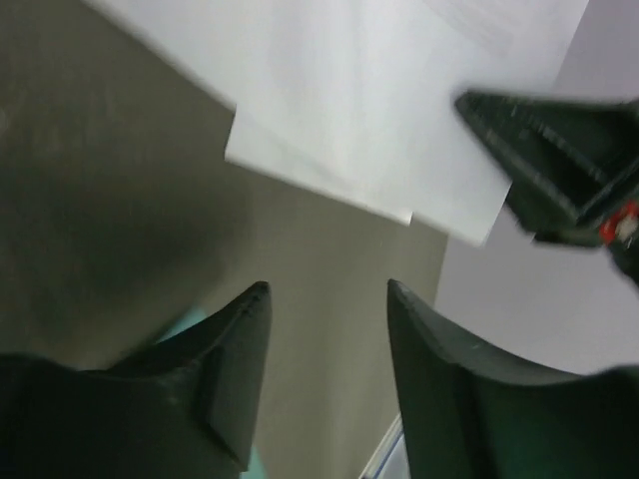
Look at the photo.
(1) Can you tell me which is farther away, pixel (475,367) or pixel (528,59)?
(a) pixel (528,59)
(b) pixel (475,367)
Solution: a
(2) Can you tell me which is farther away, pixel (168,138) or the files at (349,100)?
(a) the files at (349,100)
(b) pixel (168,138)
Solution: a
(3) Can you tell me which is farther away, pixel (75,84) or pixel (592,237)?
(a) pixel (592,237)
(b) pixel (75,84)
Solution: a
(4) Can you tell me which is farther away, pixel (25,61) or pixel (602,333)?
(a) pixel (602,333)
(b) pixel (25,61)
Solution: a
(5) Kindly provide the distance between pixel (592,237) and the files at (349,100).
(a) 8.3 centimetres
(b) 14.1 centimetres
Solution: b
